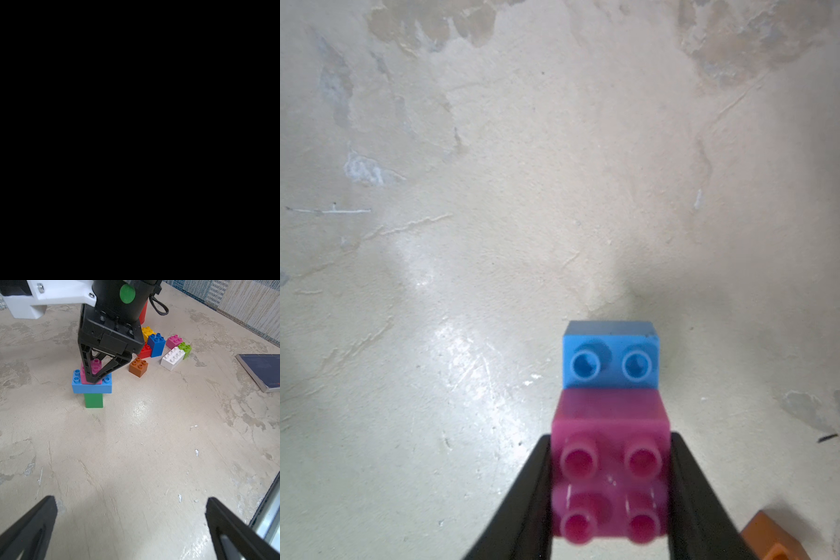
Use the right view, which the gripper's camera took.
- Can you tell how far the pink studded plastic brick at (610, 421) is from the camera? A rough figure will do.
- 8 cm.
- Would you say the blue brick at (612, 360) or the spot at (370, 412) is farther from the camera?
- The spot at (370, 412).
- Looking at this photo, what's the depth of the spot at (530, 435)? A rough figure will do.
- 17 cm.
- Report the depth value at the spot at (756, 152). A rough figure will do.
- 14 cm.
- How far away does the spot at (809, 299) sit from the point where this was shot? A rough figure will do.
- 14 cm.
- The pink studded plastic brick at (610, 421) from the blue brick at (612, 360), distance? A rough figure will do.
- 2 cm.
